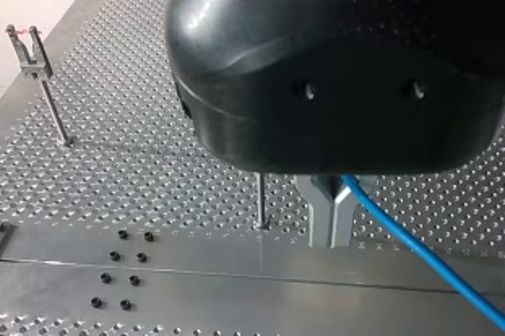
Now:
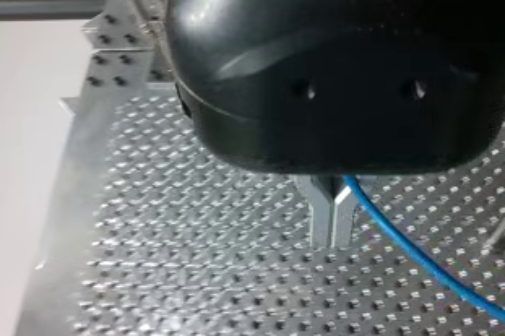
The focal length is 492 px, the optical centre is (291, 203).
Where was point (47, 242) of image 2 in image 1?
out of view
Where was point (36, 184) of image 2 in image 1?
out of view
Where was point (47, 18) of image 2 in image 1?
out of view
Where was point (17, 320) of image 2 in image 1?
out of view
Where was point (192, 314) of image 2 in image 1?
out of view
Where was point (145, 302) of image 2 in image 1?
out of view
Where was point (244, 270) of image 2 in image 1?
out of view
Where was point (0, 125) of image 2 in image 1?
out of view
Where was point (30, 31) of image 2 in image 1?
out of view
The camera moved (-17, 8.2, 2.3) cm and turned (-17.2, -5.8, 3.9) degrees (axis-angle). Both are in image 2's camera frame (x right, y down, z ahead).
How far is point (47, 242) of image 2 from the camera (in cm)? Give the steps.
Same point in image 1: out of view, so can't triangulate
Depth ≈ 46.7 cm
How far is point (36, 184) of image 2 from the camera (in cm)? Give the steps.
Same point in image 1: out of view, so can't triangulate
Depth ≈ 51.1 cm
